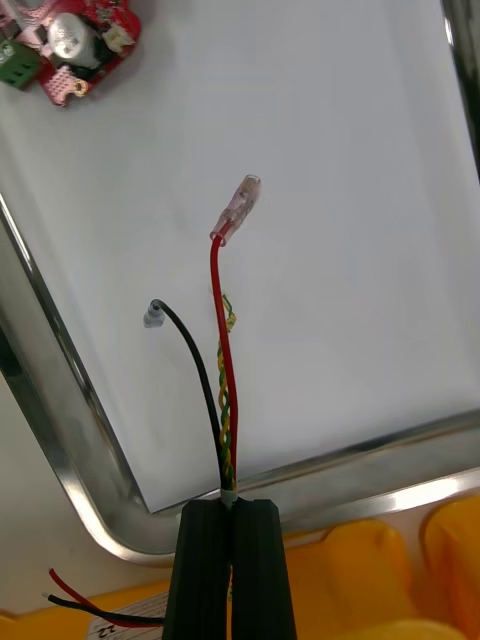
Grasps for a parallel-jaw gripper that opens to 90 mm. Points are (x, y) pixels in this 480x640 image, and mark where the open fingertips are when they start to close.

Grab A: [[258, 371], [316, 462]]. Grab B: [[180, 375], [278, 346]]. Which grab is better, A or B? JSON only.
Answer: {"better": "B", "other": "finger_hits_object"}

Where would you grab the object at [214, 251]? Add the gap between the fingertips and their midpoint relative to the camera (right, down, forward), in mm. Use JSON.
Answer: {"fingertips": [[165, 364], [294, 344]], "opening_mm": 51, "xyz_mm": [-1, 14, 154]}

